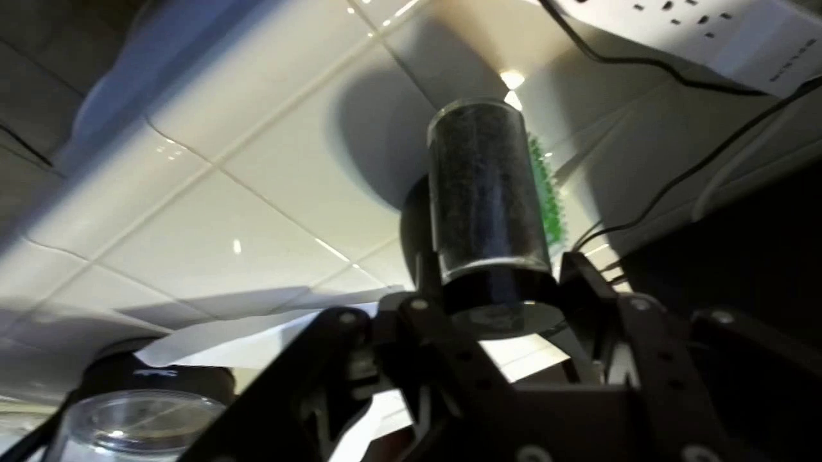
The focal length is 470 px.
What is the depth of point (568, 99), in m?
0.346
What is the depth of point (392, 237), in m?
0.429
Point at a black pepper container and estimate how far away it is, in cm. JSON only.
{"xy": [486, 220], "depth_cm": 17.0}
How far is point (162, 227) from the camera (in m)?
0.380
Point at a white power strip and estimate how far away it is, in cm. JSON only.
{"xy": [749, 37], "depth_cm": 29.5}
